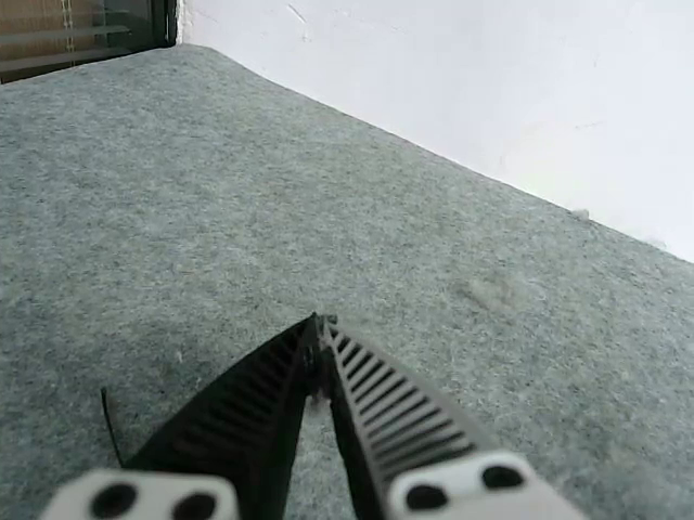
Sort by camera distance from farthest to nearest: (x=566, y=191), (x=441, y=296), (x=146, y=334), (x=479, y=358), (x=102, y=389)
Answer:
(x=566, y=191) > (x=441, y=296) > (x=479, y=358) > (x=146, y=334) > (x=102, y=389)

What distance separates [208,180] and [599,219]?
32.0 centimetres

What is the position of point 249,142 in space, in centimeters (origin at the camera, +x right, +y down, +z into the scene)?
(-7.9, -9.7, 40.1)

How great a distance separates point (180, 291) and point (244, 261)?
4.3cm

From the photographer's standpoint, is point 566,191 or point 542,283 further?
point 566,191

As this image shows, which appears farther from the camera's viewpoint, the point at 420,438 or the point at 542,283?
the point at 542,283

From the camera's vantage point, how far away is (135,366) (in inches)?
8.72

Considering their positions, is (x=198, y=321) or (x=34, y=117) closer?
(x=198, y=321)

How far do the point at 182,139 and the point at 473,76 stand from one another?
243mm

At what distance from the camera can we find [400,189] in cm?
39.3

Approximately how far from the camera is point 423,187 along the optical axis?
40.0 centimetres

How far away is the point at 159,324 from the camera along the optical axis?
24.2cm

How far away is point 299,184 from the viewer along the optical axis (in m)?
0.367

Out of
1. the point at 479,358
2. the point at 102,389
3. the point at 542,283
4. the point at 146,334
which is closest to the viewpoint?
the point at 102,389

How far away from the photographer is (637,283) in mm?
356

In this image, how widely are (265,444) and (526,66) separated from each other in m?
0.384

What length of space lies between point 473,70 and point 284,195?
19.5 centimetres

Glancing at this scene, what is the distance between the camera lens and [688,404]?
0.273 metres

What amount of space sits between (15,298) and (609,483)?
0.293 metres

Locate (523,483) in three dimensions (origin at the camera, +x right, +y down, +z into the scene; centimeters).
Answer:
(2.7, 3.4, 7.5)

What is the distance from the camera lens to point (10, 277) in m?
0.245

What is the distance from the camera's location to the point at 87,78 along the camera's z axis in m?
0.430

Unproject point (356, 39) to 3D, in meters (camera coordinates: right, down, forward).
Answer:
(0.009, -0.202, 0.447)
